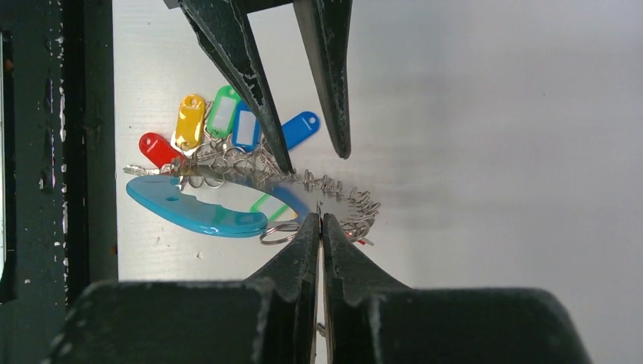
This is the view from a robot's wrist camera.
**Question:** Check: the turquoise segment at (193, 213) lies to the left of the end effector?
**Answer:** Yep

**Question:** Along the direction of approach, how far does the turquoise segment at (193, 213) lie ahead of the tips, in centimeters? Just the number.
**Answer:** 1.1

